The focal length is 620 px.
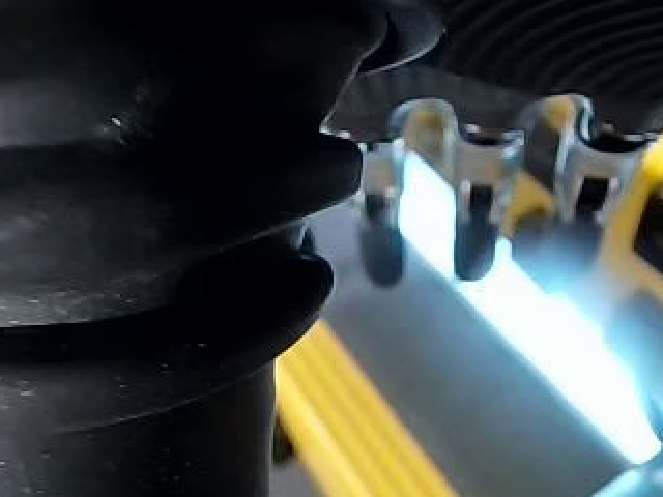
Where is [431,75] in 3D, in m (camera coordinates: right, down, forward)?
(0.015, -0.026, 0.100)

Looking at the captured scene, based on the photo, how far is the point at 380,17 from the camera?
0.226 ft

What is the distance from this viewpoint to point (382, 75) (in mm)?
101

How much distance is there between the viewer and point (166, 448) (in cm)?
6.4

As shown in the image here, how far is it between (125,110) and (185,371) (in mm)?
23

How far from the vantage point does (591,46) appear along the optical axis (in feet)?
0.32

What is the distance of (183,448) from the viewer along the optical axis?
0.215ft

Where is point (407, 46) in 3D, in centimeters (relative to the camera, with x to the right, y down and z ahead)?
(0.9, -2.2, 7.6)

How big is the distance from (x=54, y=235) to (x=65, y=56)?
1.3cm

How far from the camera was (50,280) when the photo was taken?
55 mm

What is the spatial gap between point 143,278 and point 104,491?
0.02 m

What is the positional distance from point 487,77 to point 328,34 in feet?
0.15

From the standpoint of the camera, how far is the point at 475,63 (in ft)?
0.32

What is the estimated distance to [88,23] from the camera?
1.95 inches

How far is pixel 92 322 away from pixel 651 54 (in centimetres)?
8.9

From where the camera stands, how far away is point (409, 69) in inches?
3.90

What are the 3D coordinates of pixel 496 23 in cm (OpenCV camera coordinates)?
(2.3, -3.0, 9.1)
